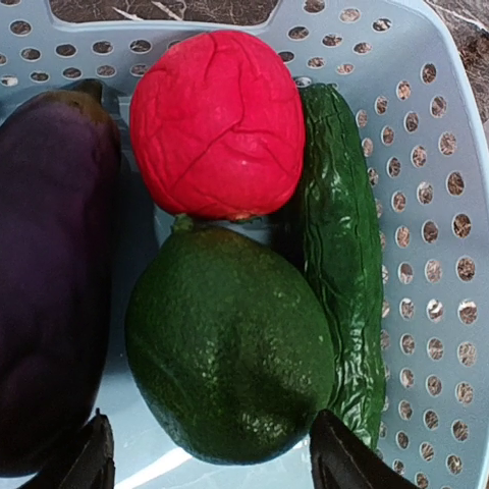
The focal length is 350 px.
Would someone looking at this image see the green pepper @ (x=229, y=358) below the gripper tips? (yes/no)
No.
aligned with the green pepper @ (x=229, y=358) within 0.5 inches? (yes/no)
no
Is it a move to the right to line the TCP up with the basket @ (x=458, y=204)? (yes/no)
yes
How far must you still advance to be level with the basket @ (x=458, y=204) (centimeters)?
3.5 centimeters more.
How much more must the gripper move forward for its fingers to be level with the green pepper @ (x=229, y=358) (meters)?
0.006 meters ahead.
